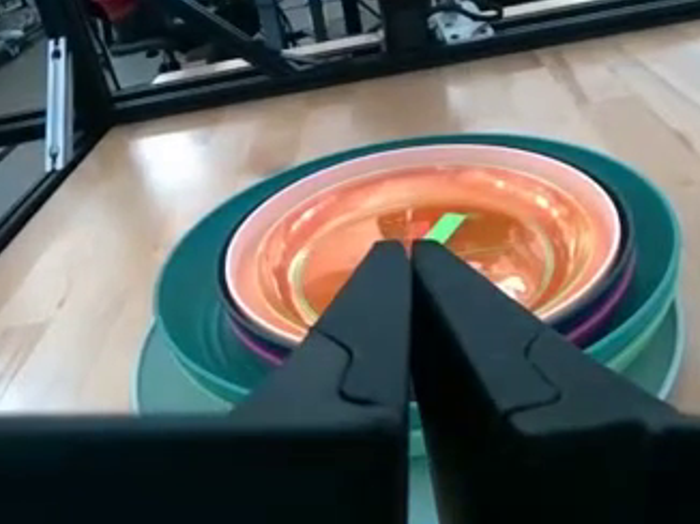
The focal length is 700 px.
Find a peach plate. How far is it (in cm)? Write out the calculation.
Pixel: (537, 235)
Opposite edges: (227, 257), (620, 221)
Span in pixels = √((620 − 227)² + (257 − 221)²) = 395 px
Real span ≈ 17.9 cm
Distance = focal length × real span / span in pixels = 700 × 17.9 / 395 = 31.7 cm
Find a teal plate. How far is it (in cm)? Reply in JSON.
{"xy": [170, 394], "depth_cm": 33.4}
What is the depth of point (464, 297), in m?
0.084
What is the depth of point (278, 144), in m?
0.635
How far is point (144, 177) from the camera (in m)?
0.633
